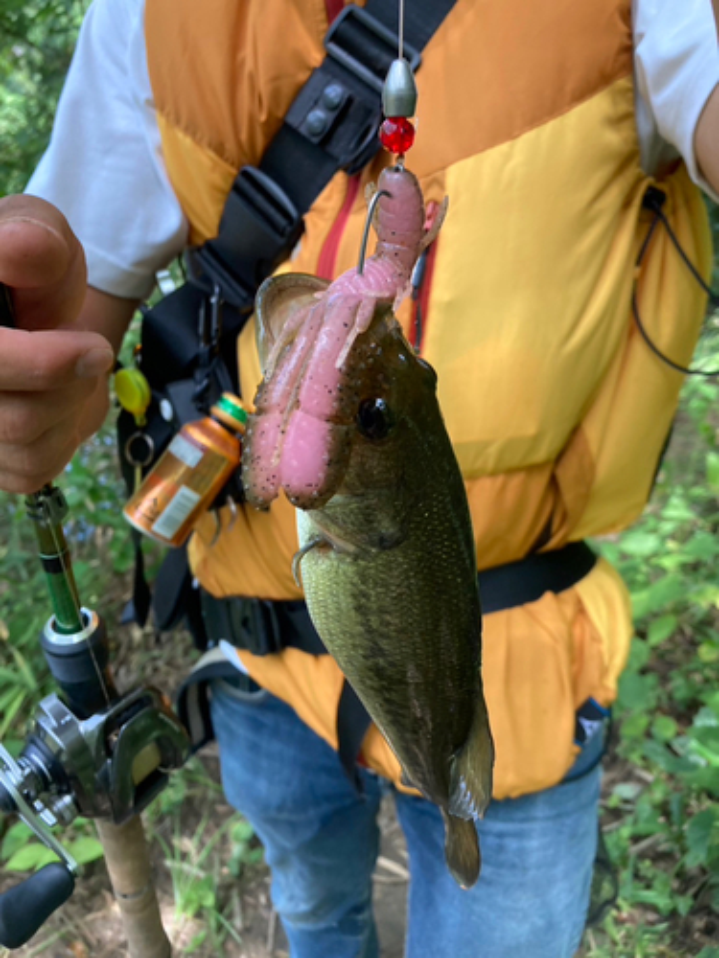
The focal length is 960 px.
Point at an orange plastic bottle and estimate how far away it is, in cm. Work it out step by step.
Pixel: (188, 474)
Opposite edges: (146, 533), (240, 401)
Size in the image = sqrt((240 - 146)^2 + (533 - 401)^2) = 162 px
Actual size: about 7.9 cm
Distance = focal length * actual size / size in the image = 960 * 7.9 / 162 = 46.8 cm
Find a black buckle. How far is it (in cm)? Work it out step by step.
Pixel: (250, 236)
Opposite edges: (225, 299), (273, 181)
Size in the image = sqrt((273 - 225)^2 + (299 - 181)^2) = 127 px
Actual size: about 6.3 cm
Distance = focal length * actual size / size in the image = 960 * 6.3 / 127 = 47.6 cm
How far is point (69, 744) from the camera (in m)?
0.40
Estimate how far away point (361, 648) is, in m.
0.35
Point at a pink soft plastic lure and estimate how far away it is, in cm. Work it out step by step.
Pixel: (324, 351)
Opposite edges: (259, 504), (405, 171)
Size in the image = sqrt((405 - 259)^2 + (504 - 171)^2) = 364 px
Actual size: about 10.9 cm
Distance = focal length * actual size / size in the image = 960 * 10.9 / 364 = 28.7 cm
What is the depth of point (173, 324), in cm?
51.4
